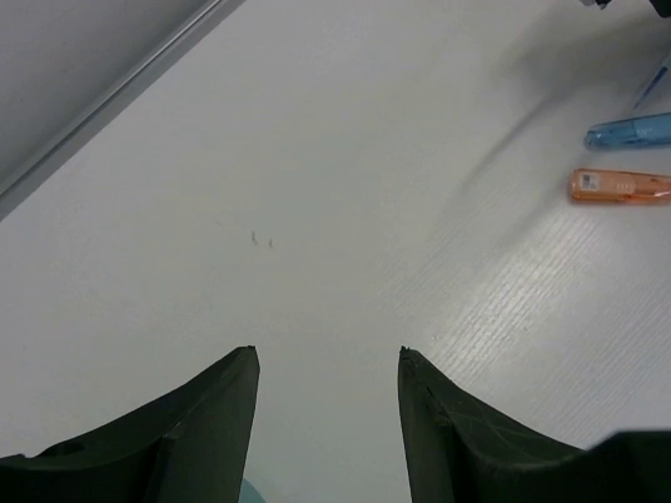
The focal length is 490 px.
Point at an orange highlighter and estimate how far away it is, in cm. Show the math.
Location: (592, 187)
Opposite edges: (624, 203), (625, 171)
Size in pixels = sqrt((625 - 624)**2 + (203 - 171)**2) = 32 px
Real size ~ 2.6 cm
Distance from the camera = focal length * real size / size in pixels = 490 * 2.6 / 32 = 39.8 cm
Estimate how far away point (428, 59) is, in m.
0.475
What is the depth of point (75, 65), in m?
0.509
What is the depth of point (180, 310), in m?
0.434
